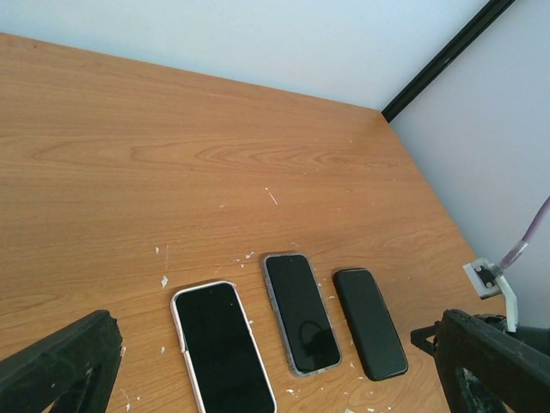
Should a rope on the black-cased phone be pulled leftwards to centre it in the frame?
yes
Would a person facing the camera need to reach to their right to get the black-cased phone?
no
